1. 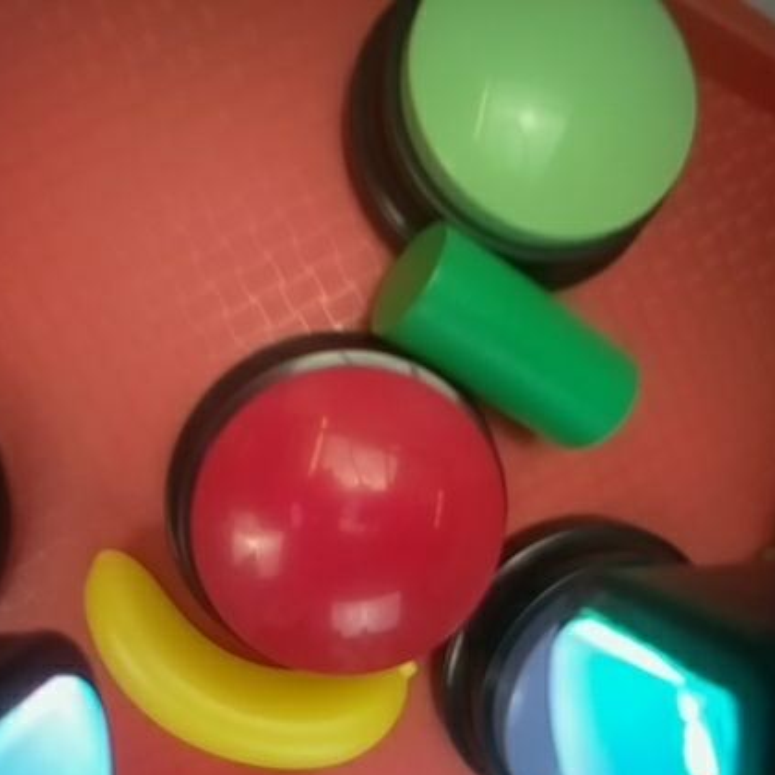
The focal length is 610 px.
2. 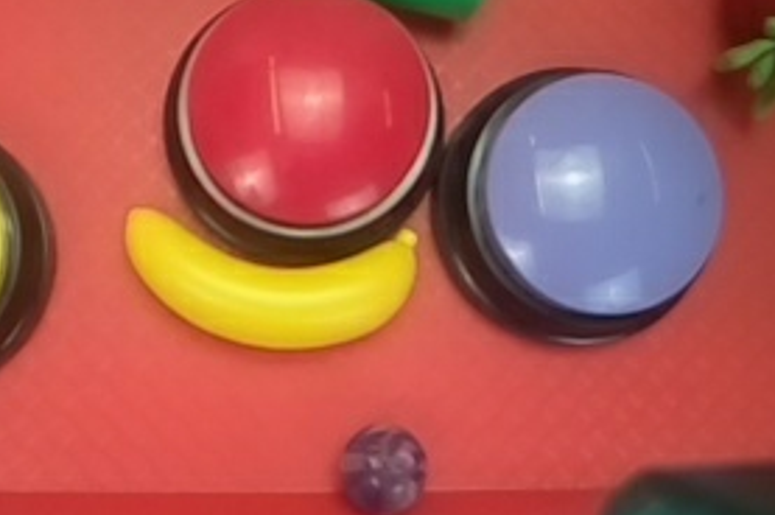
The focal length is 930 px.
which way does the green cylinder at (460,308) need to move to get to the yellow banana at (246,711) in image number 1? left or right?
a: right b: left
b
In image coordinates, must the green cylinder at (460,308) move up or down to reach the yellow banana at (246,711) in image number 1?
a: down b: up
a
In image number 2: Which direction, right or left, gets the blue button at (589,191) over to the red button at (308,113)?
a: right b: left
b
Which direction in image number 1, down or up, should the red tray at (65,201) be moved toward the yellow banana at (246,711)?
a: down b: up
a
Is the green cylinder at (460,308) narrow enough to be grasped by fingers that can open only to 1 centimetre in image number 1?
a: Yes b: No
b
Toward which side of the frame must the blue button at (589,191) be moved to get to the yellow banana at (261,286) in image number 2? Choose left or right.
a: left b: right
a
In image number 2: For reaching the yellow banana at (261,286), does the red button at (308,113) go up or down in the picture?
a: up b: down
b
